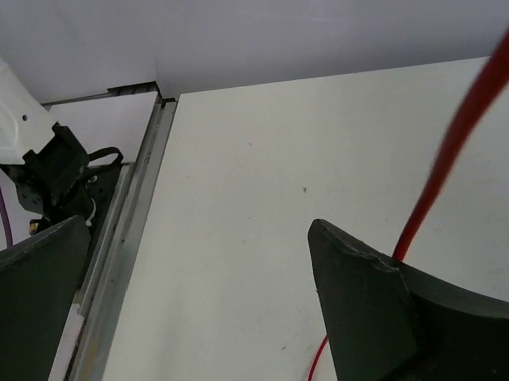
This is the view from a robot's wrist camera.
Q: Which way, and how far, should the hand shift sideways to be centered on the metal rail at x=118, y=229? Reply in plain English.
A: The sideways correction needed to align the end effector with the metal rail at x=118, y=229 is 0.123 m left.
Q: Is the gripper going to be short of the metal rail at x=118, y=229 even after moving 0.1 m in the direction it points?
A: yes
